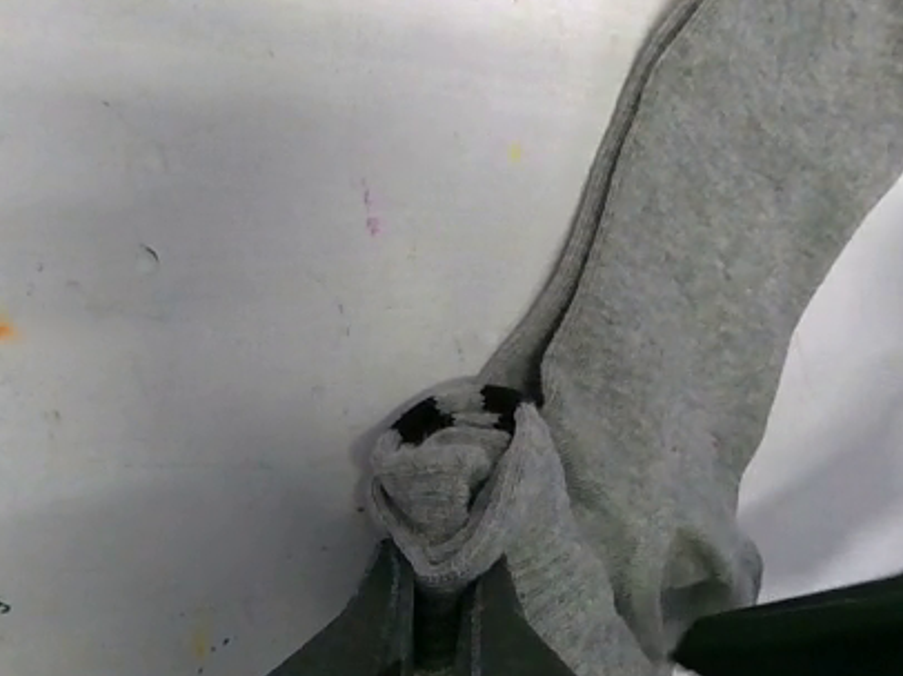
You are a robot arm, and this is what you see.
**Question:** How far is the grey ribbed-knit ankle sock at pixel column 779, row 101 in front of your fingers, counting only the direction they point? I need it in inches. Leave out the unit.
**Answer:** 3.9

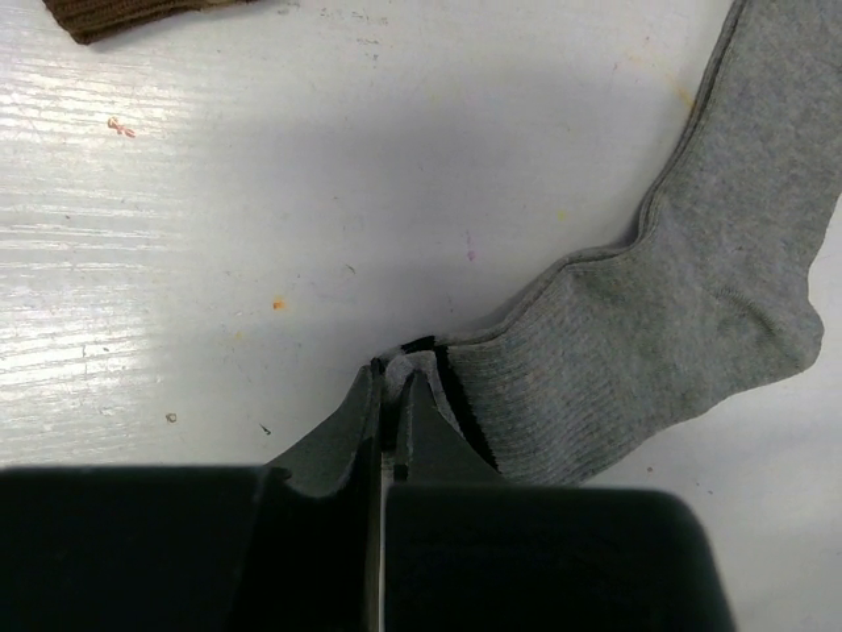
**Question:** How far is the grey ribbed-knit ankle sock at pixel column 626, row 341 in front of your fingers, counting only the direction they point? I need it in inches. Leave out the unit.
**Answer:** 1.0

